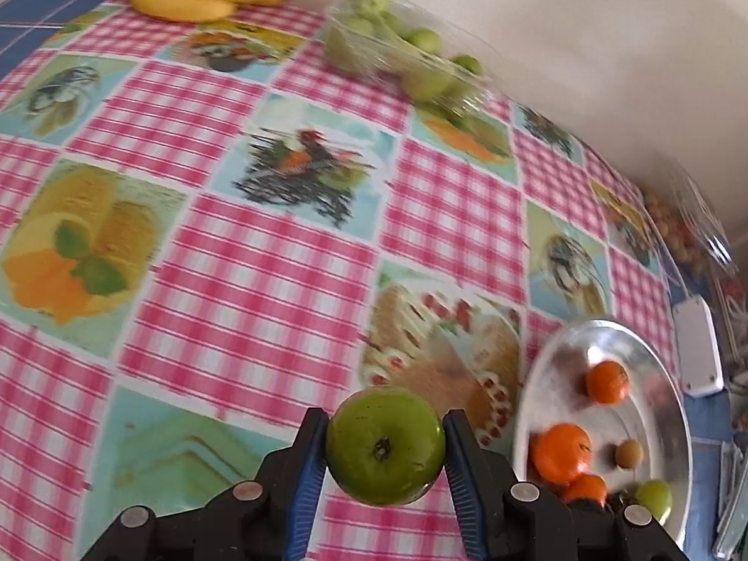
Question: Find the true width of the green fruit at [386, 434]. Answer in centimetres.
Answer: approx. 3.4 centimeters

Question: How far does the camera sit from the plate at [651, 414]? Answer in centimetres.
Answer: approx. 29.1 centimeters

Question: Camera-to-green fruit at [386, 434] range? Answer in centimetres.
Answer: approx. 10.2 centimeters

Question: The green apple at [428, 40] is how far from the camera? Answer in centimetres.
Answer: approx. 34.4 centimeters

